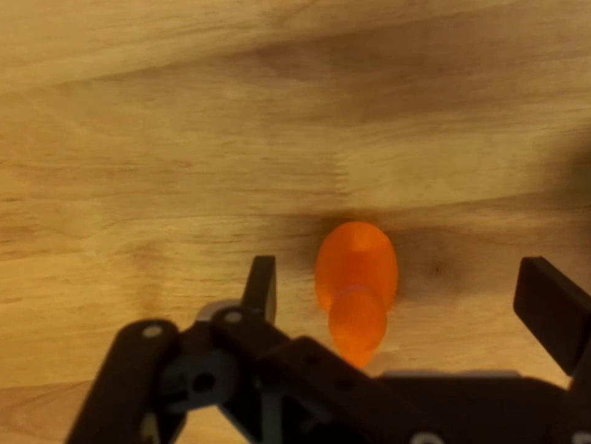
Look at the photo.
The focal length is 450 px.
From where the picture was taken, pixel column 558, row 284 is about 13.3 centimeters away.
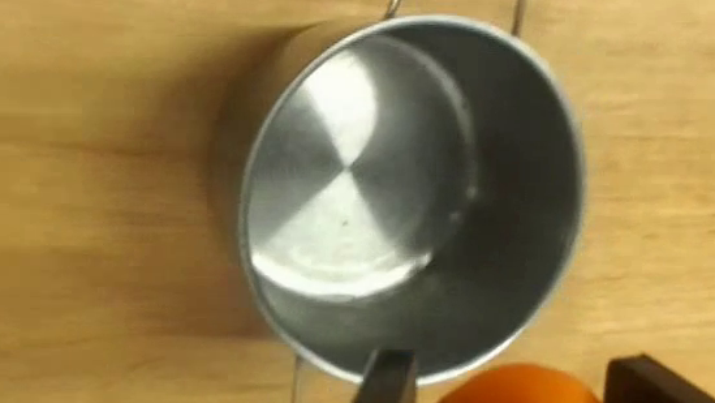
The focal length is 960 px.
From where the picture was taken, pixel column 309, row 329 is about 28.0 centimeters away.
